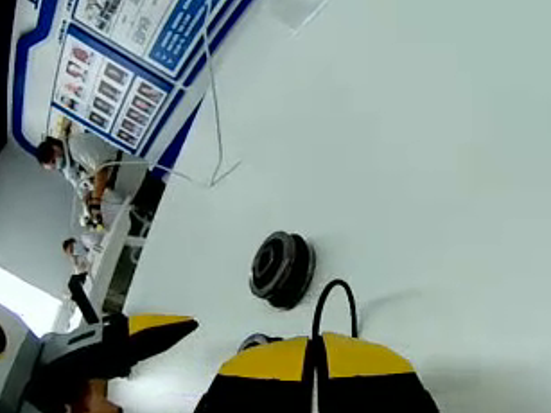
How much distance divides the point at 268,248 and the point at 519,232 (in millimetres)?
143

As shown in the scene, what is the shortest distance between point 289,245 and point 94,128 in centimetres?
382.5

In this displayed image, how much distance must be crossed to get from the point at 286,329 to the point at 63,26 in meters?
3.250

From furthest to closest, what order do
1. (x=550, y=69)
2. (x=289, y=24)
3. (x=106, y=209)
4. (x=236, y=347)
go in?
1. (x=106, y=209)
2. (x=289, y=24)
3. (x=236, y=347)
4. (x=550, y=69)

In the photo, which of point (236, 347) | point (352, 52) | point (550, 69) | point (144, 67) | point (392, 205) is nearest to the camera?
point (550, 69)

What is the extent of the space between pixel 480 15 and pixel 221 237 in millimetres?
295

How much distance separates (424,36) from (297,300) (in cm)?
18.0

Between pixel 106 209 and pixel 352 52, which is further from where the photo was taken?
pixel 106 209

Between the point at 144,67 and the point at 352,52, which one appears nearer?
the point at 352,52

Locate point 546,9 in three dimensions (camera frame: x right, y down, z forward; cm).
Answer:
(12.5, -8.8, 12.5)

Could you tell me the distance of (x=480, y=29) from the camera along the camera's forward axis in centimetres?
16.6

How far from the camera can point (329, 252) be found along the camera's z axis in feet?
0.675

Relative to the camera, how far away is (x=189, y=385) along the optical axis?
285 mm

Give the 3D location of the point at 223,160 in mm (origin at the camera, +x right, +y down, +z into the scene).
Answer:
(-70, -60, 507)

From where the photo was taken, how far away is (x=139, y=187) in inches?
96.11

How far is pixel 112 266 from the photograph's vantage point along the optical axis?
1969 mm

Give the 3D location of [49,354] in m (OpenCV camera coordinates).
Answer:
(-0.164, 0.111, 0.226)

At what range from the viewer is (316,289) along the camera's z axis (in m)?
0.200

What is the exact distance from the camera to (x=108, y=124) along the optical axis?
3394 millimetres

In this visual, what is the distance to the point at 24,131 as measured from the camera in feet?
12.386

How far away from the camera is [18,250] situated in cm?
376.5

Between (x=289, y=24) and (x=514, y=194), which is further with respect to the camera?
(x=289, y=24)

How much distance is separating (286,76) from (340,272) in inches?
12.24
